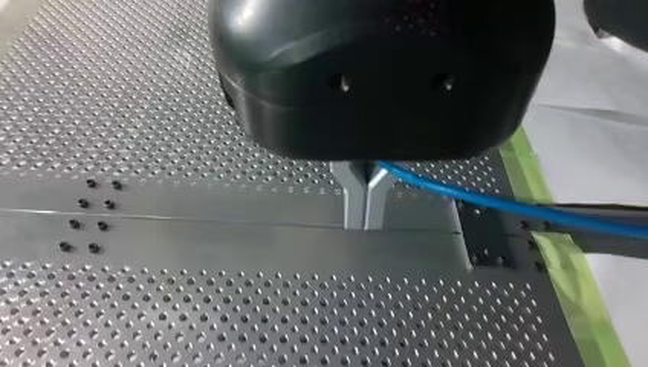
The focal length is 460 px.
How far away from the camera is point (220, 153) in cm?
61.3

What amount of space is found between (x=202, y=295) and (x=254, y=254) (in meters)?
0.07

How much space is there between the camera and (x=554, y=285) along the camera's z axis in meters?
0.53

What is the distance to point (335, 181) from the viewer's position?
60.2 cm

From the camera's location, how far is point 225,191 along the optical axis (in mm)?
572

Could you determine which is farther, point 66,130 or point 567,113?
point 567,113

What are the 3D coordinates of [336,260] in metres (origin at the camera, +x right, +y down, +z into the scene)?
(0.009, 0.071, 0.524)

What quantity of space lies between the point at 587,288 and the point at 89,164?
0.61m

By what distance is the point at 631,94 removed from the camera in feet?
2.66

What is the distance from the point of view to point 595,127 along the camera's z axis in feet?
2.40

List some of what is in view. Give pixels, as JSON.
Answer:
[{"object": "cable", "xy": [489, 201]}]

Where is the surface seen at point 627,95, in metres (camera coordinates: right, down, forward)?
(0.517, -0.177, 0.807)

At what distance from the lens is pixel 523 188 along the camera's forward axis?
625 millimetres

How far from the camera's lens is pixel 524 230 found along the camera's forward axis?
578 millimetres

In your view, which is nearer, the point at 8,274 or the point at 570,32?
the point at 8,274

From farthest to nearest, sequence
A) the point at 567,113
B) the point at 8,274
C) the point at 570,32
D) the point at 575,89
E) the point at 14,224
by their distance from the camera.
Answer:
the point at 570,32 → the point at 575,89 → the point at 567,113 → the point at 14,224 → the point at 8,274

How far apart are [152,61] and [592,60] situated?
0.79m

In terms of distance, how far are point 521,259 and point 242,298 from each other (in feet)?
1.07
